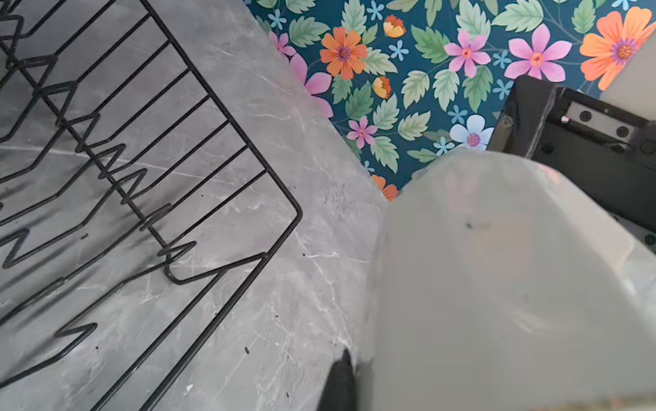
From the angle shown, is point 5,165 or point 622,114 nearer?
point 622,114

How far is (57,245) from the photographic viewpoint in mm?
334

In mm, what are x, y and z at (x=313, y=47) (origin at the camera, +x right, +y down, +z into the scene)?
(-26, -271, 715)

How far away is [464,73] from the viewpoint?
64.7cm

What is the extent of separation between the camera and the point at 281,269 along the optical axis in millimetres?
491

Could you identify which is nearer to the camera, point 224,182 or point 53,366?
point 53,366

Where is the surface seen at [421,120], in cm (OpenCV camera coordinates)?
(17.4, -14.8, 71.6)

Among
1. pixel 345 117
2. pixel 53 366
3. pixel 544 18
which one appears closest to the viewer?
pixel 53 366

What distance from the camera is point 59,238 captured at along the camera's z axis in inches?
13.23

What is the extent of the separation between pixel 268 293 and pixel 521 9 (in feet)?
1.741

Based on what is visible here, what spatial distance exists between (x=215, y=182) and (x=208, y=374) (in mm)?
184

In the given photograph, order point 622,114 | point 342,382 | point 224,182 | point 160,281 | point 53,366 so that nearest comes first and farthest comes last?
point 342,382
point 622,114
point 53,366
point 160,281
point 224,182

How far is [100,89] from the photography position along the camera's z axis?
40.9 cm

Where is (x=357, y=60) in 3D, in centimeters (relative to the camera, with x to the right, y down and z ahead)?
(5.5, -24.6, 69.9)

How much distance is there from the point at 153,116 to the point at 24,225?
16.2cm

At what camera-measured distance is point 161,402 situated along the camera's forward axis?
0.350 m

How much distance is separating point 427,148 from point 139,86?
48.7 cm

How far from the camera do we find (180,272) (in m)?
0.400

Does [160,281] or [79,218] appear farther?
[160,281]

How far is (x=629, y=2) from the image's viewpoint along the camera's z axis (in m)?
0.512

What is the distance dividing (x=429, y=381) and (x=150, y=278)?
1.163 feet

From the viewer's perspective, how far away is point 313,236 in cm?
55.3

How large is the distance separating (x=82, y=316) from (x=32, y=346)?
3.2 cm
